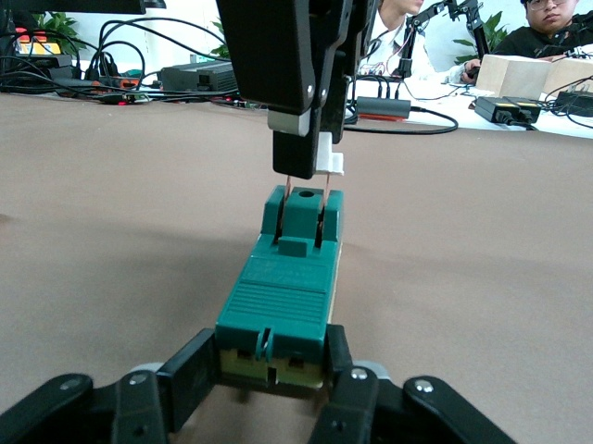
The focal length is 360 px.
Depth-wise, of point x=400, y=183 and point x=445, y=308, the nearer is point x=445, y=308.
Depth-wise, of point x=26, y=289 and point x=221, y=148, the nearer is point x=26, y=289.
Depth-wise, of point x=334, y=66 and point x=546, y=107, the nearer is point x=334, y=66.
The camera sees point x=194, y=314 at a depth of eighteen centimetres.
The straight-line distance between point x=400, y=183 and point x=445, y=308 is eighteen centimetres.
